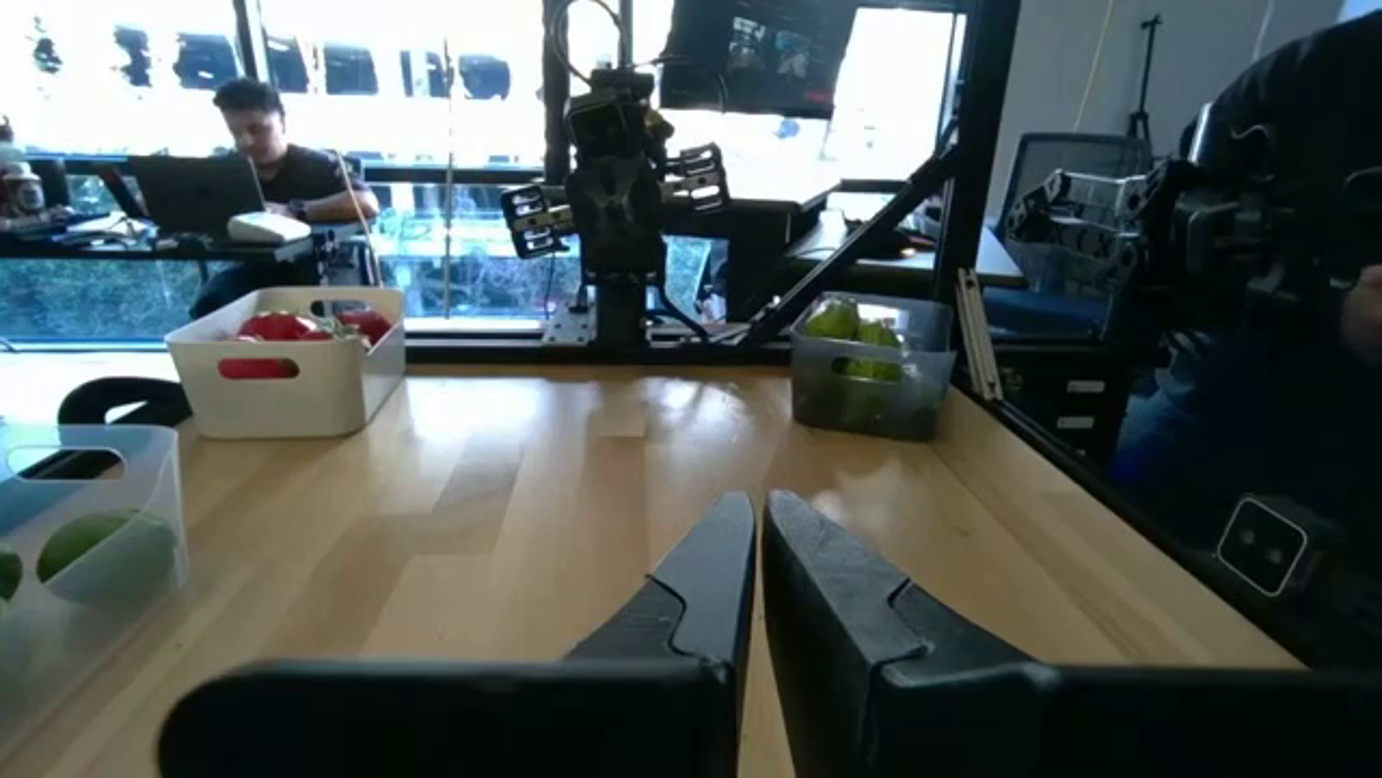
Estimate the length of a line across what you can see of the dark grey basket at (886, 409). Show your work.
Real span ≈ 13.0 cm
Edges: (792, 357), (949, 374)
Span in pixels = √((949 - 792)² + (374 - 357)²) = 158 px
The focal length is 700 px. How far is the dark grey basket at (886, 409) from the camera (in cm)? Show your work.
Distance = focal length × real span / span in pixels = 700 × 13.0 / 158 = 57.6 cm
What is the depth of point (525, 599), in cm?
38.3
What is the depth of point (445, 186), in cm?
333.6
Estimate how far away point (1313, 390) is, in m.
0.459
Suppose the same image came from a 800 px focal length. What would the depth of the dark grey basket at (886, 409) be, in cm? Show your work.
Distance = focal length × real span / span in pixels = 800 × 13.0 / 158 = 65.8 cm
